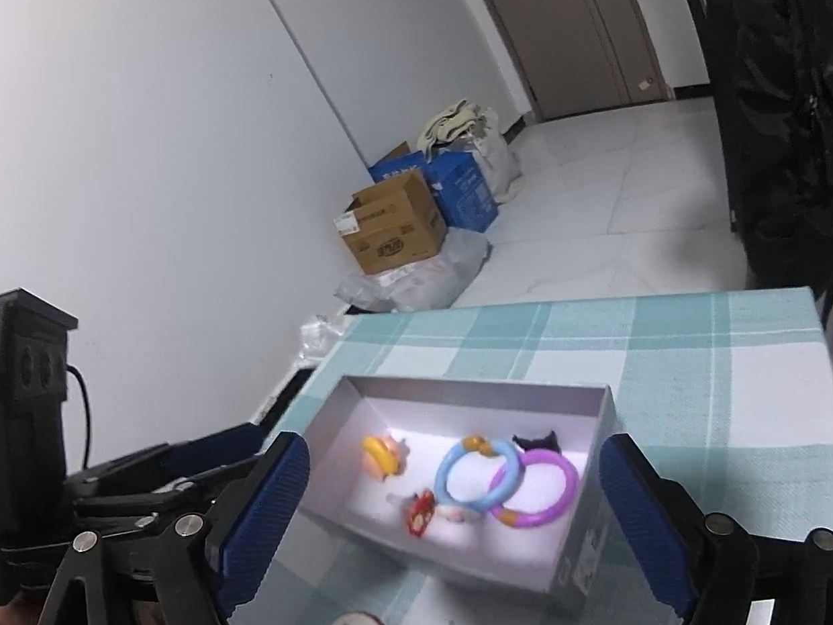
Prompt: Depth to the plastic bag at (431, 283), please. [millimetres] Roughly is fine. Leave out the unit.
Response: 1132

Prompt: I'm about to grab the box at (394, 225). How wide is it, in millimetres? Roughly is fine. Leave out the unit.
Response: 288

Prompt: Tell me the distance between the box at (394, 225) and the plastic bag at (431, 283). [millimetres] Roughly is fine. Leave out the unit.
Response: 199

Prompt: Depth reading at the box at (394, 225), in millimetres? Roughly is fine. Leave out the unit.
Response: 1145

